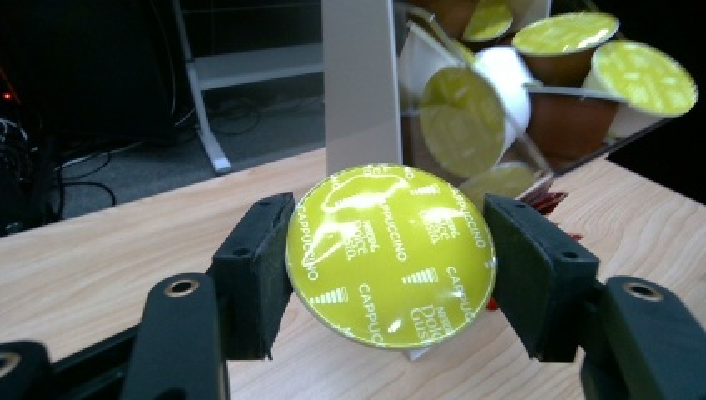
[request] Can you see a capsule? (yes/no)
[reply] Yes.
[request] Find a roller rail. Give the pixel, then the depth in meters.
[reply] No roller rail in view, so I can't say.
[request] Measure how far the point at (348, 299) and the point at (358, 39) are from each other. No need to be exact. Answer in a sentence.
[reply] The point at (358, 39) lies at a distance from the point at (348, 299) of about 0.16 m.
